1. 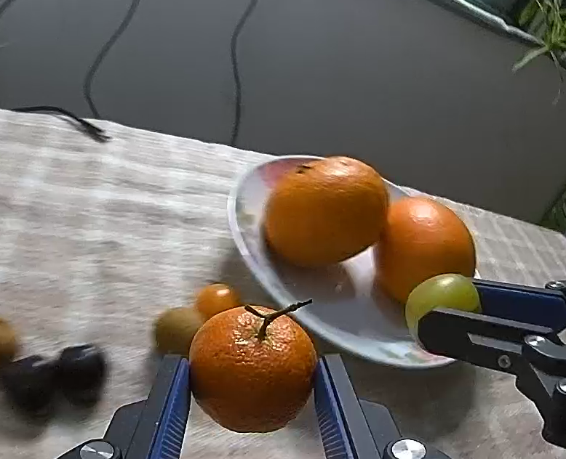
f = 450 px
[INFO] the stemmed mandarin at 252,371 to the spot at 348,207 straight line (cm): 13.8
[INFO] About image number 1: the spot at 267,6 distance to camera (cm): 53.3
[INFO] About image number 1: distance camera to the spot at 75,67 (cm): 52.4
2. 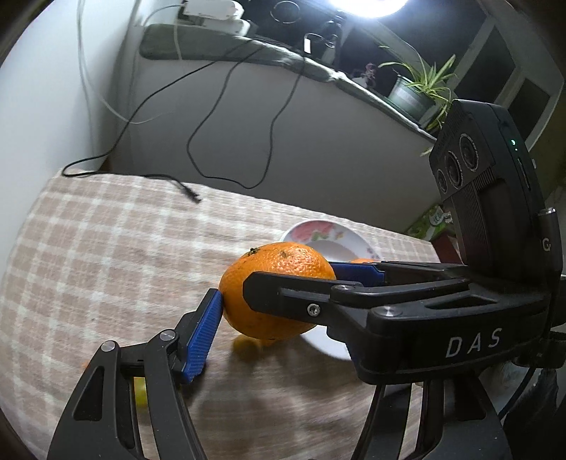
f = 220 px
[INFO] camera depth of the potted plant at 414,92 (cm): 44.9
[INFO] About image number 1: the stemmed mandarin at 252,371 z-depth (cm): 11.0
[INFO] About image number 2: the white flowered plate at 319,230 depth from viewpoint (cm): 27.8
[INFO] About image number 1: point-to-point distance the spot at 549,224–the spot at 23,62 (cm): 107.2
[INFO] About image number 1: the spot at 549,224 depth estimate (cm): 90.8
